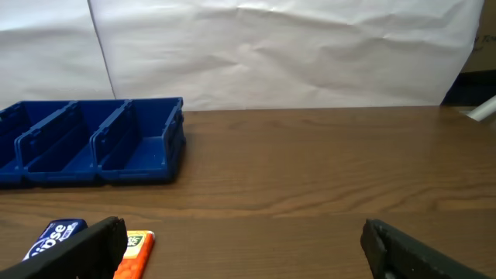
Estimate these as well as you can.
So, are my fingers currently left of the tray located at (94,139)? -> Nope
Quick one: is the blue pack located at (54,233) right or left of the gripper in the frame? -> Left
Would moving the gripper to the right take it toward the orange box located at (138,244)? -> Nope
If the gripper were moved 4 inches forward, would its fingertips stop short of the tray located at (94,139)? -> Yep
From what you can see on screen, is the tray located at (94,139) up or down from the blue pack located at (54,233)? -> Up
